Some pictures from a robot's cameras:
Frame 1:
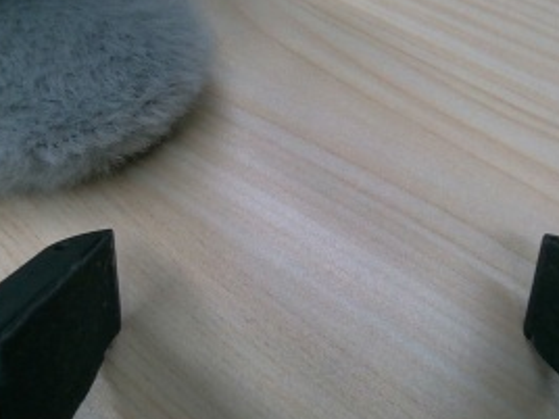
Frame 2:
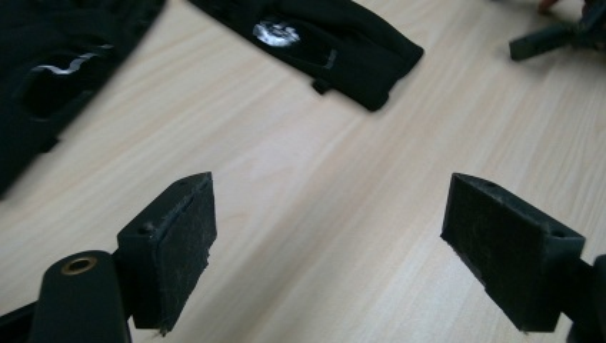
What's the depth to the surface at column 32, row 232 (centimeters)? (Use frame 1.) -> It's 11.1 cm away.
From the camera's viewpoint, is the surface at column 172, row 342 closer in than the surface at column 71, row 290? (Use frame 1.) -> no
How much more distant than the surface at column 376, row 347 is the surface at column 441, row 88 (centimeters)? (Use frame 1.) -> Estimated 3.4 cm.
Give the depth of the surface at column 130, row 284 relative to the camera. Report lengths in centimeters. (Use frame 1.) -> 10.6 cm or so.
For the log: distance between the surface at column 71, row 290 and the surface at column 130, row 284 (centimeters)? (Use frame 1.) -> They're about 4.1 cm apart.
